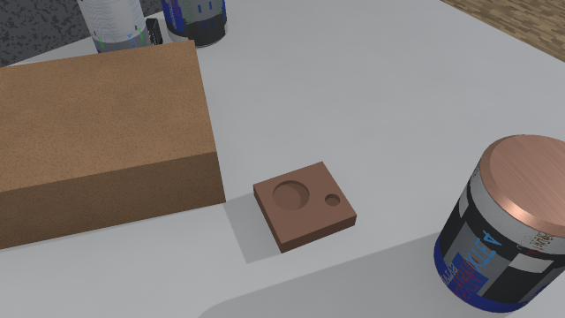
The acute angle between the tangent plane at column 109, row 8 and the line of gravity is 0 deg.
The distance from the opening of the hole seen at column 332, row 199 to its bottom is 0.6 cm.
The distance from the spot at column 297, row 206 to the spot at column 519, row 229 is 16.4 cm.
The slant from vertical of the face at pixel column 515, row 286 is 0 deg.
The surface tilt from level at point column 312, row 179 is 0 deg.
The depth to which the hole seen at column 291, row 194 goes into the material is 0.4 cm.
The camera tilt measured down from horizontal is 49 deg.
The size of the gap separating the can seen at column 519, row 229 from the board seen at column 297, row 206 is 6.3 cm.
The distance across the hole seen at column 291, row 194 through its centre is 3.1 cm.
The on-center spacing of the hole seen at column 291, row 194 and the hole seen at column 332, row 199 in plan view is 3.4 cm.
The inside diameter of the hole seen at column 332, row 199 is 1.2 cm.
